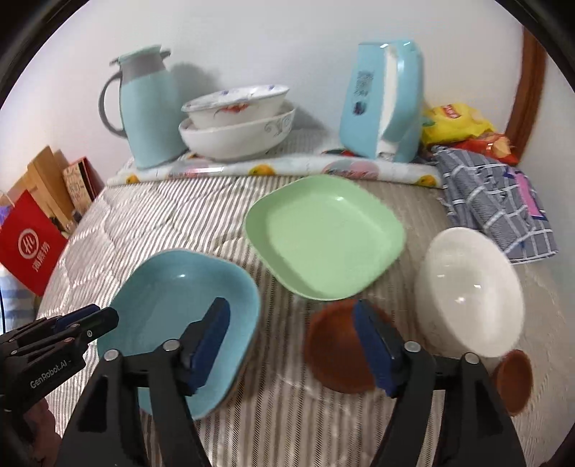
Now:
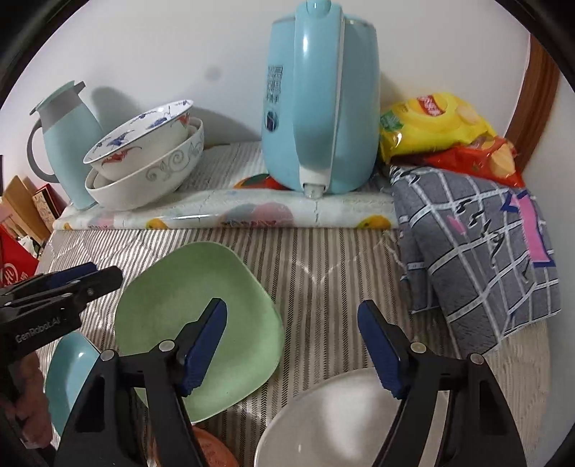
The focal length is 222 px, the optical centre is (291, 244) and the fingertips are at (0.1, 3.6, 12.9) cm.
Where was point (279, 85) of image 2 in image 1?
[369, 85]
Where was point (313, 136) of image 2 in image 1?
[404, 119]
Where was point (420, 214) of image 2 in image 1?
[457, 169]
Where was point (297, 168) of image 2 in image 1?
[375, 142]
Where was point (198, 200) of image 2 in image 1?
[299, 156]
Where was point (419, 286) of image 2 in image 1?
[463, 215]
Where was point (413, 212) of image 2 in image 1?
[453, 169]
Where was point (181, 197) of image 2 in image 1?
[276, 156]
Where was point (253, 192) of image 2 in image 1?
[342, 156]
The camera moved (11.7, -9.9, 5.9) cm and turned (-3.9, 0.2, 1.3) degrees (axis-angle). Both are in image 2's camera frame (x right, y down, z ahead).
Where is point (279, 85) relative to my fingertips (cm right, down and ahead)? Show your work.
Same point in image 1: (369, 85)
Lens distortion: too large to triangulate
Depth by eye ≈ 17.1 cm
Right of the camera ≈ -1.2 cm
Down from the camera ≈ -15.2 cm
Offset = (right, down, depth) - fingertips = (-1.2, -15.2, 17.1) - (0.1, 3.6, 12.9) = (-1.3, -18.8, 4.2) cm
Between the fingers? no
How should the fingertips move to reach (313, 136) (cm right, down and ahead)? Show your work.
Same point in image 1: (404, 119)
Lens distortion: too large to triangulate
Depth by eye ≈ 14.1 cm
Right of the camera ≈ 1.5 cm
Down from the camera ≈ -7.5 cm
Offset = (right, down, depth) - fingertips = (1.5, -7.5, 14.1) - (0.1, 3.6, 12.9) = (1.4, -11.1, 1.2) cm
Between the fingers? no
